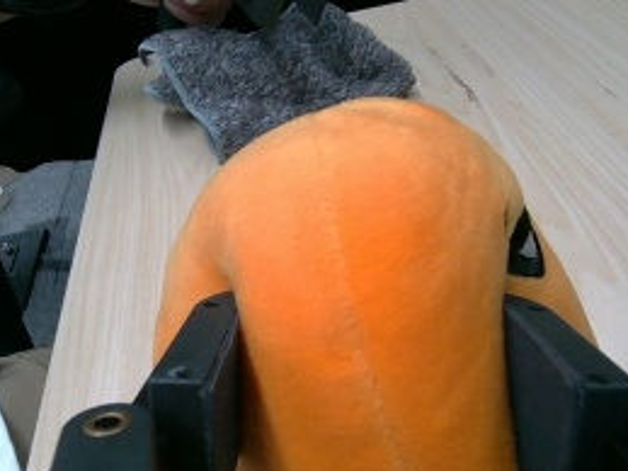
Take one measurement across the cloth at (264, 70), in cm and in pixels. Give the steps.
Physical span ≈ 15.9 cm
Edges: (169, 105), (372, 32)
Span in the image = √((372 - 169)² + (105 - 32)²) = 216 px
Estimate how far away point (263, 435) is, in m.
0.084
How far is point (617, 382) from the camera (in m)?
0.067
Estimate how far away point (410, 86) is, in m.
0.363
